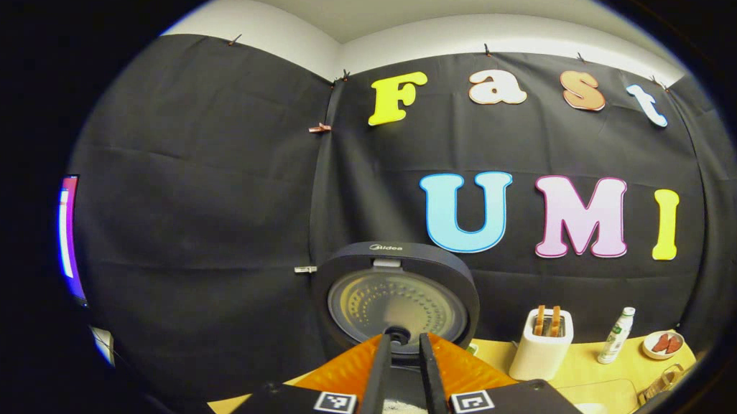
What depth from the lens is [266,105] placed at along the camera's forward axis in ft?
2.813

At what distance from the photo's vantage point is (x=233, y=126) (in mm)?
739

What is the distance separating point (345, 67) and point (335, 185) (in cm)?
91.3

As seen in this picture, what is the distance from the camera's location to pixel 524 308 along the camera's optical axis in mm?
570

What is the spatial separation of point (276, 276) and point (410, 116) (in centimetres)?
94.3

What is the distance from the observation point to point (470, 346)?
565mm

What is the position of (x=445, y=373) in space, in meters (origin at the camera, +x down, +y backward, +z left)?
(0.082, -0.071, -0.031)

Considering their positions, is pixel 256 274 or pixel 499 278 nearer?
pixel 499 278

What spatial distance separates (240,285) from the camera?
72.1cm

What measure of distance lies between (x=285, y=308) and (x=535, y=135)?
126.3cm

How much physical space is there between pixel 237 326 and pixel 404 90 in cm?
133.3

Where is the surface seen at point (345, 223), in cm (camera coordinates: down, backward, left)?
(8.1, -101.0, 10.1)

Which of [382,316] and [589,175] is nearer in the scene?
[382,316]

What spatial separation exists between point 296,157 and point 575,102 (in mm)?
1218

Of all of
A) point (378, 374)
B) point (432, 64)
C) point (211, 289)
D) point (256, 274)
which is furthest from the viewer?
point (432, 64)

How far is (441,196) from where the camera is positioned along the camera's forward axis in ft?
2.604

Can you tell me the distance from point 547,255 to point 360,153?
0.875 meters

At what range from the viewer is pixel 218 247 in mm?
682

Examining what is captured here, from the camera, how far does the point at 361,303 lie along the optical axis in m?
0.318

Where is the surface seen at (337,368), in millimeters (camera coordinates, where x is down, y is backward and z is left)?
(85, -83, 18)

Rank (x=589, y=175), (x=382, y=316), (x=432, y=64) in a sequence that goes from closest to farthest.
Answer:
(x=382, y=316), (x=589, y=175), (x=432, y=64)

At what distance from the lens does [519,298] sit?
1.923 ft

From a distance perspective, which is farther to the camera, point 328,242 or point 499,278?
point 328,242
